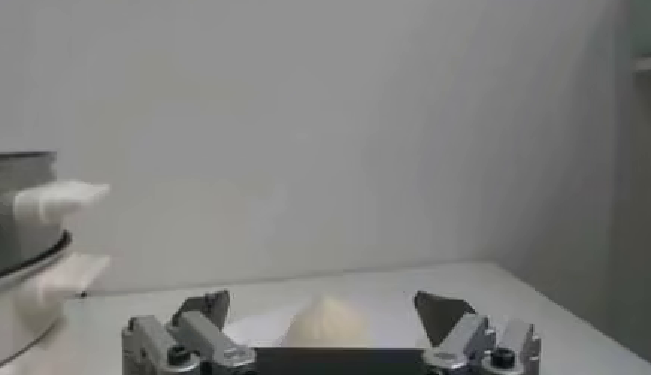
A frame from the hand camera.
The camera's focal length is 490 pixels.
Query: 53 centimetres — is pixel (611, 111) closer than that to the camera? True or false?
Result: False
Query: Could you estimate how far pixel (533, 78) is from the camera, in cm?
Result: 71.3
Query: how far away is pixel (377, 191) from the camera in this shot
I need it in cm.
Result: 70.1
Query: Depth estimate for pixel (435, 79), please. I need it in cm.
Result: 69.1
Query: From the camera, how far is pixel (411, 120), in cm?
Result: 69.4
